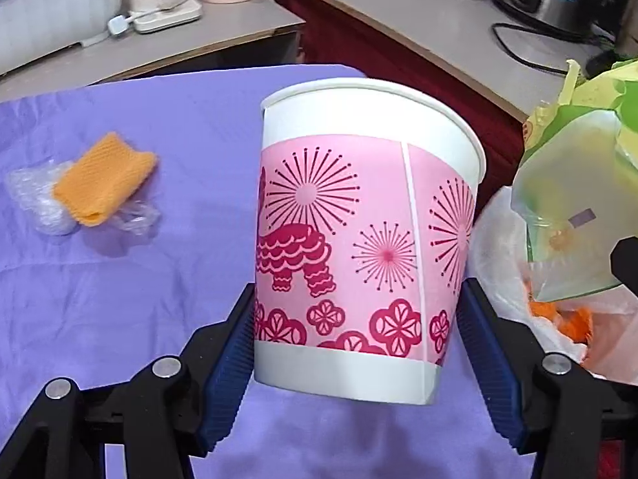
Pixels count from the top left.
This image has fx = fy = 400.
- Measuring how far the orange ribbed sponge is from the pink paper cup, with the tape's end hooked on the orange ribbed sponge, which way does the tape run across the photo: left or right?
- Right.
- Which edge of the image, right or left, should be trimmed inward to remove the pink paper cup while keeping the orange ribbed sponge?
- Right.
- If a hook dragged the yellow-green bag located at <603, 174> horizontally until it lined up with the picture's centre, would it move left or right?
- Left.
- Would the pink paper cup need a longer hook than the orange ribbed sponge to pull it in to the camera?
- No.
